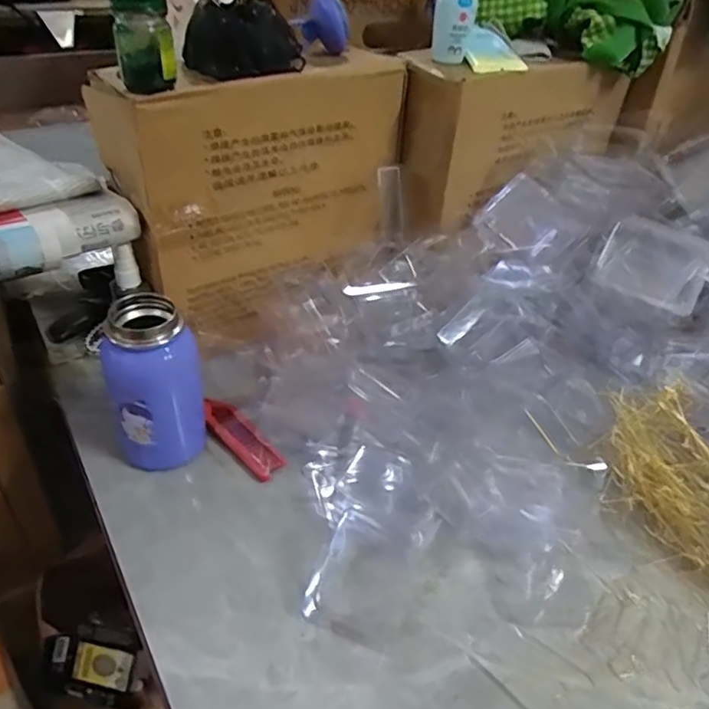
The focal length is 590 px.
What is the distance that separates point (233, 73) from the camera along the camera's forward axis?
1.687 feet

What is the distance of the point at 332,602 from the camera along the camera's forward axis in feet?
1.388

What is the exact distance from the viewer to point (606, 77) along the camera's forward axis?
675 mm

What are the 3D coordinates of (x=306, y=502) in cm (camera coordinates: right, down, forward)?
(-3.9, 12.0, 47.8)

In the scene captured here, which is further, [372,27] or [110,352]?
[372,27]

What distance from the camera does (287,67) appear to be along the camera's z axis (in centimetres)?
52.9

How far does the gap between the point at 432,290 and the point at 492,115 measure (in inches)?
7.46

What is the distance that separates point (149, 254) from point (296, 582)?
0.330 metres

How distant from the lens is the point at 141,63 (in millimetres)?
490

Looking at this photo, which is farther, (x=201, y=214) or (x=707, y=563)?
(x=201, y=214)

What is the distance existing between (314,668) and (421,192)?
459mm

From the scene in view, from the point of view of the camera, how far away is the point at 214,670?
38.3 centimetres

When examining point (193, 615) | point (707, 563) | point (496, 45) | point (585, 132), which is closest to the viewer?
point (193, 615)

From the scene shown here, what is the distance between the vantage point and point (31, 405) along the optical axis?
35.29 inches

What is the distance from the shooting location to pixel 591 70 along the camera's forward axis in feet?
2.166

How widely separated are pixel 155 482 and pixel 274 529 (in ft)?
0.391

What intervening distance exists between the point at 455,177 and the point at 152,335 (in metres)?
0.361

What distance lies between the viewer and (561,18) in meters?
0.656

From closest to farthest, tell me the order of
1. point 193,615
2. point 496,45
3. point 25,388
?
point 193,615 → point 496,45 → point 25,388

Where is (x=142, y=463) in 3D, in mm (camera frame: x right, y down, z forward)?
(-183, 94, 502)

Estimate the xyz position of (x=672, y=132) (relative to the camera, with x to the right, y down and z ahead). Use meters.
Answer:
(0.386, -0.271, 0.739)

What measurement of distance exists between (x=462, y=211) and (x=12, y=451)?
0.560 meters

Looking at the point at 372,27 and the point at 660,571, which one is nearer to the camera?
the point at 660,571
